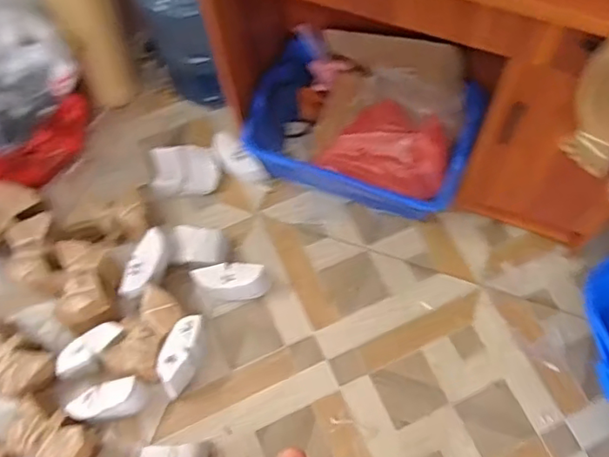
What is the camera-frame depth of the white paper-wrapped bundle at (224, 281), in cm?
136.6
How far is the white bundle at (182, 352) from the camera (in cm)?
125.9
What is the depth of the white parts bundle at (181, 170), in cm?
149.1
